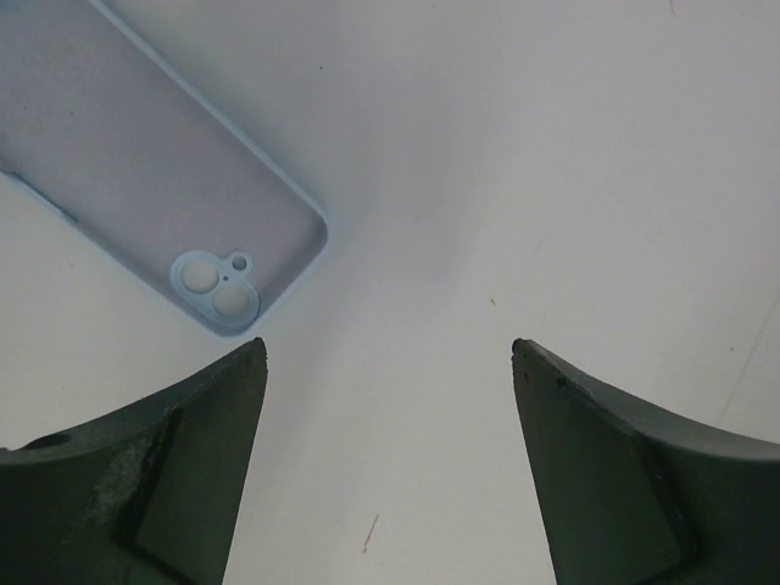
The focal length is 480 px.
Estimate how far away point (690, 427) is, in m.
0.081
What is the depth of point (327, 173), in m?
0.210
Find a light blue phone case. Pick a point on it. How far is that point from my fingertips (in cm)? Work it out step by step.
Where the fingertips would meet: at (388, 353), depth ≈ 14.9 cm
Light blue phone case: at (134, 159), depth ≈ 19.4 cm
Ahead = object depth - fingertip depth = 19.4 - 14.9 = 4.5 cm
Right of the fingertips ≈ -10.5 cm
Down from the fingertips ≈ -7.4 cm
Straight-line distance = √(ahead² + right² + down²) = √(4.5² + (-10.5)² + (-7.4)²) = 13.6 cm
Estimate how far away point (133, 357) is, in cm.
21.3
